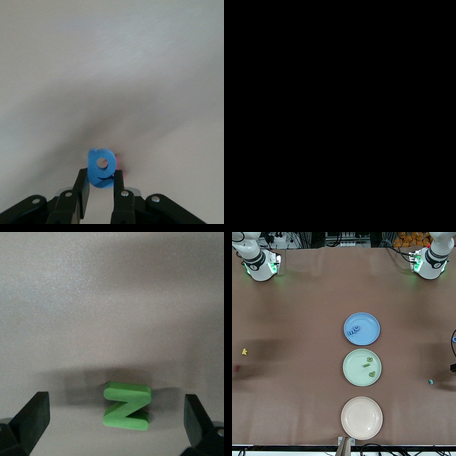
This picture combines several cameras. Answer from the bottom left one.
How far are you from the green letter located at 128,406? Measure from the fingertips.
0.018 m
